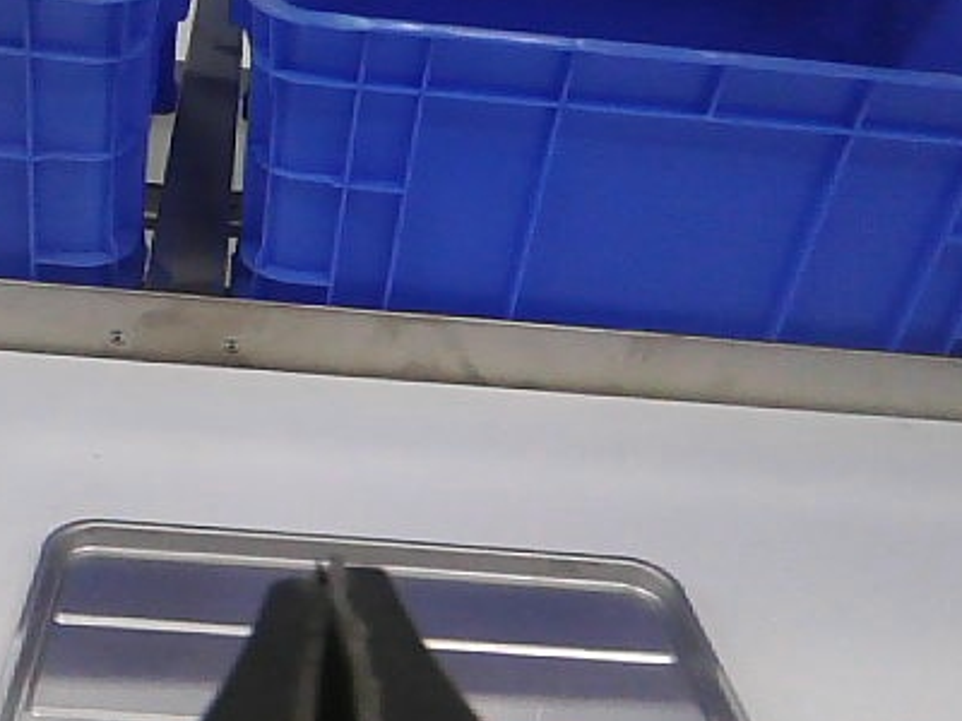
(1) Left of the end effector or right of it, where's the tray at (580, 654)?
Solution: Right
(2) How much approach distance remains between the fingertips and the tray at (580, 654)?
Solution: Around 10.0 inches
